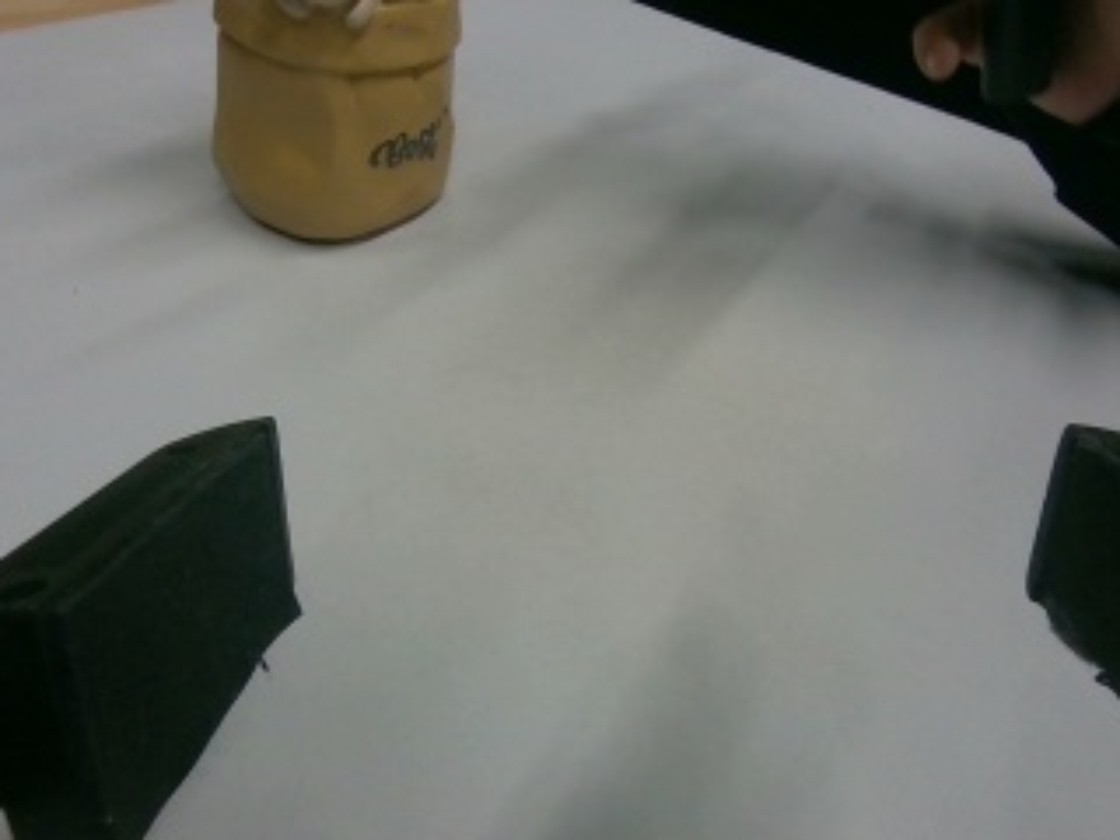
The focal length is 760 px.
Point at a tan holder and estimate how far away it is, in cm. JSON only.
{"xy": [334, 127], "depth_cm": 23.9}
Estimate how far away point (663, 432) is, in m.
0.231
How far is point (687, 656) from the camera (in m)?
0.178
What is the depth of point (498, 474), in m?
0.208
